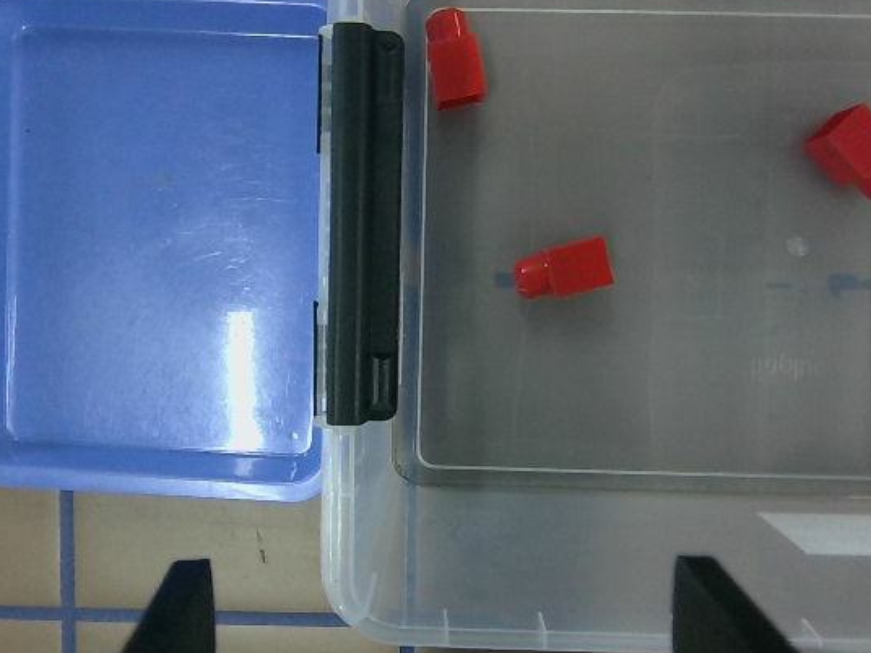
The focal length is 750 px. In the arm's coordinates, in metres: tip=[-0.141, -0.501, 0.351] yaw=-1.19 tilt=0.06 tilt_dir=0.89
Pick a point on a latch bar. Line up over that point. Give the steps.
Latch bar: at (356, 226)
Going straight down, the gripper lands at: (424, 354)
Offset right in the image ≈ -0.033 m
Offset up in the image ≈ 0.080 m
Image right, in the arm's axes = (cos(yaw), sin(yaw)) = (cos(-1.19), sin(-1.19)) = (0.372, -0.928)
Image up, in the arm's axes = (-sin(yaw), cos(yaw)) = (0.928, 0.372)
Move = offset right · image right + offset up · image up = -0.033 · (0.372, -0.928) + 0.080 · (0.928, 0.372) = (0.062, 0.060) m
New position = tip + move = (-0.141, -0.501) + (0.062, 0.060) = (-0.079, -0.441) m
Length of the move = √(0.062² + 0.060²) = 0.086 m
Lined up before moving (within 0.02 m)? 0.086 ≥ 0.02, so no
